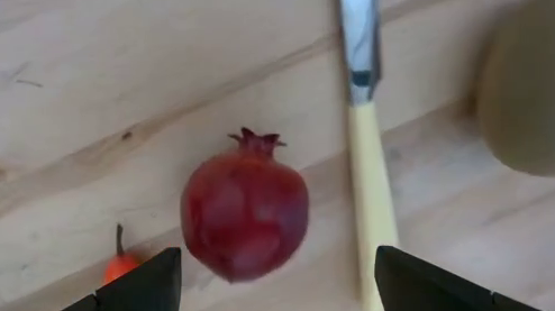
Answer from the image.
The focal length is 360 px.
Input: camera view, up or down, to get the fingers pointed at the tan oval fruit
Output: The gripper, to aim squarely at the tan oval fruit, must move in the image up.
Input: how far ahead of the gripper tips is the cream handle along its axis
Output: The forward distance from the fingertips along the gripper's axis to the cream handle is 51 mm.
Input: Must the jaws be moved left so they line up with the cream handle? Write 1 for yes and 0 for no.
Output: 0
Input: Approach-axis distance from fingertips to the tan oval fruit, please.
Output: The approach depth from the fingertips to the tan oval fruit is about 35 mm.
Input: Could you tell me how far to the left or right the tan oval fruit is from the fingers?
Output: Centering the tool tip on the tan oval fruit calls for a sideways translation of 94 mm to the right.
